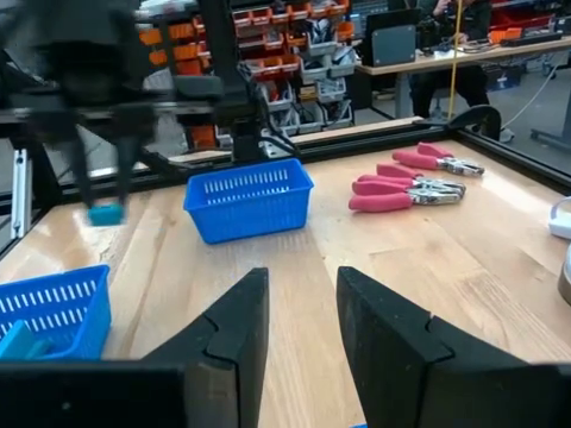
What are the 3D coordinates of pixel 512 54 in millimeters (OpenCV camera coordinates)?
(1208, -854, 2113)

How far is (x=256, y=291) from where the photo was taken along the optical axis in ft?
0.284

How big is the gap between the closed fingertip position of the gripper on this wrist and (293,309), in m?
0.245

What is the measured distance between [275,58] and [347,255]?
1.892 meters

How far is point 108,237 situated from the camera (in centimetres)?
52.4

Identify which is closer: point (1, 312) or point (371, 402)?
point (371, 402)

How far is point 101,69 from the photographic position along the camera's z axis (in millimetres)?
257

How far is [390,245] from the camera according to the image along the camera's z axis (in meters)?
0.419

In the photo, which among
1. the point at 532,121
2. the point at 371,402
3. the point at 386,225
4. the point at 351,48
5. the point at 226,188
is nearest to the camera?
the point at 371,402

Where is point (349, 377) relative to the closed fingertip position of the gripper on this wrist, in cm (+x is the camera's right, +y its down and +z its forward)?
(4.0, 9.6, 16.4)

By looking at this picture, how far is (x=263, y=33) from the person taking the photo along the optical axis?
2.002 metres

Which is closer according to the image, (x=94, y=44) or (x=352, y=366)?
(x=352, y=366)

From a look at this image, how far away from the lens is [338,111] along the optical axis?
226.5 centimetres

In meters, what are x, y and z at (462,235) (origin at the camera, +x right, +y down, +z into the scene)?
(0.187, 0.023, 0.418)

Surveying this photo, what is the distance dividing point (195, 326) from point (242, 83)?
22.78 inches

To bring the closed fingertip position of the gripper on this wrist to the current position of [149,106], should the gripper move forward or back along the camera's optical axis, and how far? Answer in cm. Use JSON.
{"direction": "forward", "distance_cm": 15.9}

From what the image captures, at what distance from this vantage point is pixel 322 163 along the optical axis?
681 millimetres

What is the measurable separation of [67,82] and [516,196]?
488 millimetres

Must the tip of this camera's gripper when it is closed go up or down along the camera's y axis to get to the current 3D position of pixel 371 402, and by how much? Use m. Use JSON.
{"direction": "down", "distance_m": 0.021}

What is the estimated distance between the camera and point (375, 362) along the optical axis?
79 millimetres

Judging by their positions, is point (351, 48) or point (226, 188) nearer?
point (226, 188)

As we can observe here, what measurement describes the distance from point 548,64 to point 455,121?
3.934 meters

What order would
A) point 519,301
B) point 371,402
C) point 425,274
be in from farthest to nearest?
point 425,274, point 519,301, point 371,402

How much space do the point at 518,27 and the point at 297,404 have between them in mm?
2903

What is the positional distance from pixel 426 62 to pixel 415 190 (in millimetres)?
1850

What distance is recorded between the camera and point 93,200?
0.851ft

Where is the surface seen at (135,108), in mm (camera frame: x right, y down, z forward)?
(-105, -73, 263)
